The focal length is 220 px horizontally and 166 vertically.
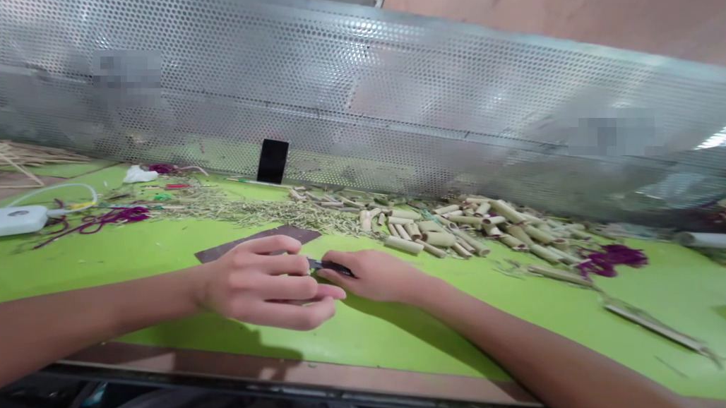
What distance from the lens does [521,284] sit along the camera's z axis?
473 mm

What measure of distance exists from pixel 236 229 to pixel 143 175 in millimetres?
340

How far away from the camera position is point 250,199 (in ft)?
1.64

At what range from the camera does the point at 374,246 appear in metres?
0.46

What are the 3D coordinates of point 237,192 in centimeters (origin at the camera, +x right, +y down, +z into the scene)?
(-32.4, -4.5, 52.9)

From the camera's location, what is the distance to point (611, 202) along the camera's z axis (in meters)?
1.42

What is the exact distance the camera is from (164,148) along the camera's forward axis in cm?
72.2

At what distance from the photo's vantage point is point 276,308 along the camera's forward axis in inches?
5.11

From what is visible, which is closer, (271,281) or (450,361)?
(271,281)

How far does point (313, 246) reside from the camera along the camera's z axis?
38.4cm

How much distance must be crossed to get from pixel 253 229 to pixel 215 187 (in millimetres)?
259

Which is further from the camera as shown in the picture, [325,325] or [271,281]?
[325,325]

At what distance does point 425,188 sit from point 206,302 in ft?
2.75

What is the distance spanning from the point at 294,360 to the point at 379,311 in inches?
5.01

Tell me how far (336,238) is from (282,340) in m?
0.25

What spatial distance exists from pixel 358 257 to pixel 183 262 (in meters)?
0.24

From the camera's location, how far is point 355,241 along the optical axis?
1.479ft

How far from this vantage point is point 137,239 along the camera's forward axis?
0.876 ft

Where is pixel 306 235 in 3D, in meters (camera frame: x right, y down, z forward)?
(-0.109, 0.081, 0.421)

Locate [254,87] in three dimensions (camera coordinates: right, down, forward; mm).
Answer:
(-1186, -1727, 2352)
